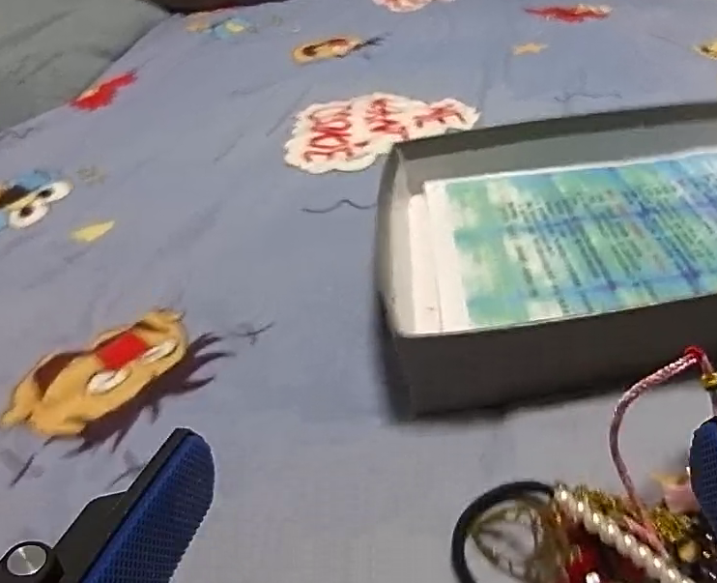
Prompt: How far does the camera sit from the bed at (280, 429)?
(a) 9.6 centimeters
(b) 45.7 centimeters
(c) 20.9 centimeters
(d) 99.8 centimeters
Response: (c)

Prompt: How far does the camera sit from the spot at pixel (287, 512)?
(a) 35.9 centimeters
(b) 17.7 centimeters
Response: (b)

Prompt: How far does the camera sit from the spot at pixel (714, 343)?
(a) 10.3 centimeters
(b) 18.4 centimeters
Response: (b)

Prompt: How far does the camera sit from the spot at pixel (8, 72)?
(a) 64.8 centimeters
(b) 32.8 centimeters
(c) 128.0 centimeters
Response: (a)

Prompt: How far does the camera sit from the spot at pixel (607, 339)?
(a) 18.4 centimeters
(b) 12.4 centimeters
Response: (a)

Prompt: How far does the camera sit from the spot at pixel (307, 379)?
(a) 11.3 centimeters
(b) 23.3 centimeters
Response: (b)

